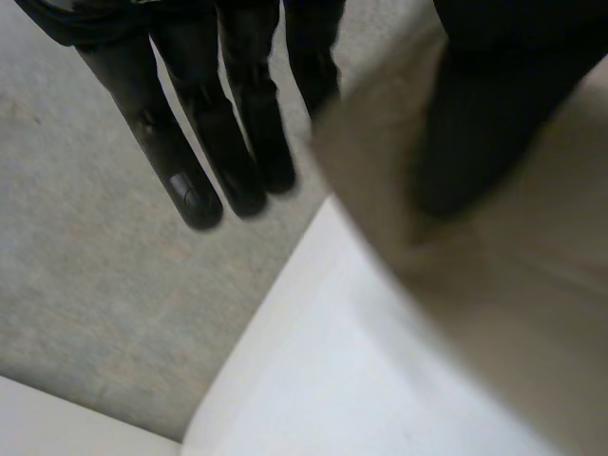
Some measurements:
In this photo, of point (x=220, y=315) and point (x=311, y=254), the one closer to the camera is point (x=311, y=254).
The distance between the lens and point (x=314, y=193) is 0.557 m.
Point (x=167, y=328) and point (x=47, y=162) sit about 0.275 m from each other.
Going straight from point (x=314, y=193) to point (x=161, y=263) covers 0.244 m.
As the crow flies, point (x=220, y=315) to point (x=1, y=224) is 0.311 m.
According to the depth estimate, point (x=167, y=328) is 0.547 m from the camera.
